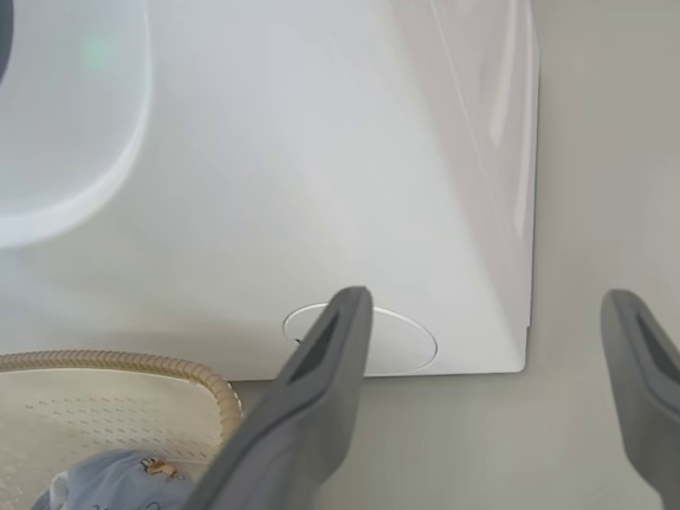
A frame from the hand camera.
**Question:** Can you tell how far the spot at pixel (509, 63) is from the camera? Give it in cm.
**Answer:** 41.6cm

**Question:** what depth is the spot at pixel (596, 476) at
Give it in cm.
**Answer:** 35.1cm

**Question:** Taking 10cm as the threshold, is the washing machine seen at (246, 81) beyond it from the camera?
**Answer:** yep

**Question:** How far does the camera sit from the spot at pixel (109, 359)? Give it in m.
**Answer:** 0.413m

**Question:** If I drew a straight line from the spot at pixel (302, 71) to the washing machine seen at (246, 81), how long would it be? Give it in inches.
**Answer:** 1.0in

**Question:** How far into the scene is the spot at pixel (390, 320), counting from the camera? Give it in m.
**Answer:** 0.366m

